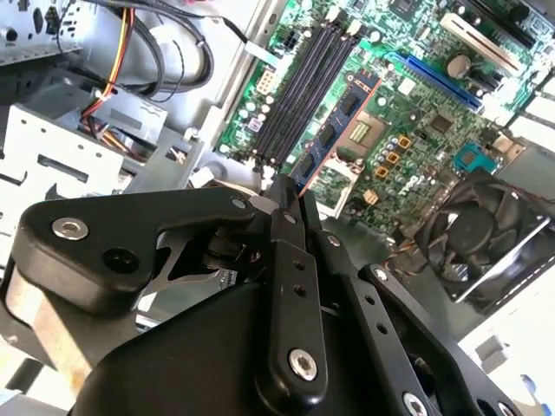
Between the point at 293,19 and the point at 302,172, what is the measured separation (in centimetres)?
19.9

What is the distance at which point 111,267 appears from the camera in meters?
0.070

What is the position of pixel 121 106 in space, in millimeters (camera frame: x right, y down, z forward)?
(-128, -84, 282)

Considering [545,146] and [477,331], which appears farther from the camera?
[545,146]

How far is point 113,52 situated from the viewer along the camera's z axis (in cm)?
30.5

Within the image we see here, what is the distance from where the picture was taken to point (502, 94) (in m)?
0.326

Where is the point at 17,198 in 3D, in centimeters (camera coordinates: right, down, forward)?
(-15.9, -0.6, 20.9)

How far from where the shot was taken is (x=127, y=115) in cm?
28.7

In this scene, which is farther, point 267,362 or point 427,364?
point 427,364

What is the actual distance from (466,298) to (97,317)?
29.1 cm

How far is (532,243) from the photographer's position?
0.246 m

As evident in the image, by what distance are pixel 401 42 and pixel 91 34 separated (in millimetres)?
275

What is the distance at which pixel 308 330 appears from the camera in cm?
7.0

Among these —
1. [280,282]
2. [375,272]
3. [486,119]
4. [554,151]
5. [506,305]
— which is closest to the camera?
[280,282]

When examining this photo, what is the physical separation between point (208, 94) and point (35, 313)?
29.6 centimetres

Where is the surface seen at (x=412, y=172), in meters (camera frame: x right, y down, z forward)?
(0.145, -0.038, 0.365)

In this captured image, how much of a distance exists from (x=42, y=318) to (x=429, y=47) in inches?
13.46

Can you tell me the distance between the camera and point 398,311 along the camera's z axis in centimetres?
10.2

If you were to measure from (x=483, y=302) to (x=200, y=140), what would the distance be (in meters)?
0.288

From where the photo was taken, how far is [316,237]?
0.116 metres

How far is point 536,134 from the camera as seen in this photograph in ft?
1.010

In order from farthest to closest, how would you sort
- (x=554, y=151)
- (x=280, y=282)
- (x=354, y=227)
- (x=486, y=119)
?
(x=354, y=227), (x=486, y=119), (x=554, y=151), (x=280, y=282)

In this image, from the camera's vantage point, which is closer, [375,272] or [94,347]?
[94,347]
